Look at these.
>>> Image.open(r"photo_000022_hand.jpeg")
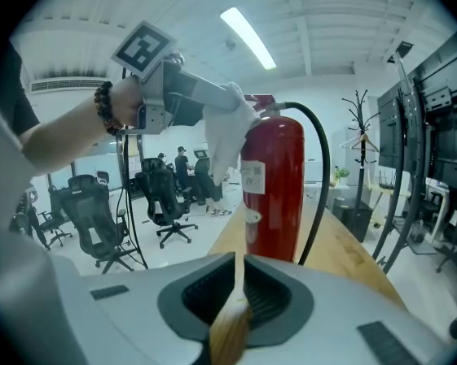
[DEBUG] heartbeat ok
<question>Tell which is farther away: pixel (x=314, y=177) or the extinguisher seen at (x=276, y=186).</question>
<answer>pixel (x=314, y=177)</answer>
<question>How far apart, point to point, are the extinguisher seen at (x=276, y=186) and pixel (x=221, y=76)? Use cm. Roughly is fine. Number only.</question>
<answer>312</answer>
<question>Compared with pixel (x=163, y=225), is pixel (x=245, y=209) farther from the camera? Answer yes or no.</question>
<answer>No</answer>
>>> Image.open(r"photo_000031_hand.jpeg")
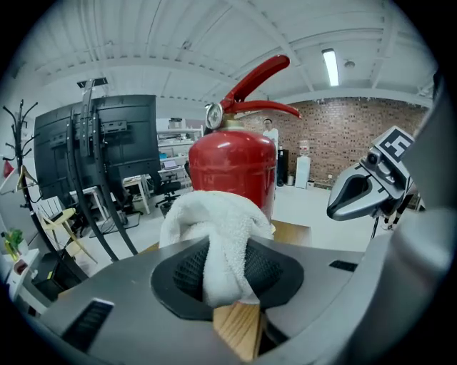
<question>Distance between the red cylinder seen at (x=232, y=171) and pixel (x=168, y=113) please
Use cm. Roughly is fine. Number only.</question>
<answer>408</answer>
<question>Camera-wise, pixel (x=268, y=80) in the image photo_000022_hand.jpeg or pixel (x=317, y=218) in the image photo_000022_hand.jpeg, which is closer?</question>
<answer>pixel (x=317, y=218) in the image photo_000022_hand.jpeg</answer>
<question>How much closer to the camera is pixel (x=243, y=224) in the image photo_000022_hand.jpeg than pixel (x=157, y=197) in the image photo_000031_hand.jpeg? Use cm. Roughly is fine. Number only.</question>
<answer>212</answer>
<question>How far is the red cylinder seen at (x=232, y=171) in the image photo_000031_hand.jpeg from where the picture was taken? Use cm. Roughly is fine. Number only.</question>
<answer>11</answer>
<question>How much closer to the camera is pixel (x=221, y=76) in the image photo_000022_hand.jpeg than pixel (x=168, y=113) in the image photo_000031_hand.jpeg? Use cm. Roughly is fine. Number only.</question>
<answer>79</answer>
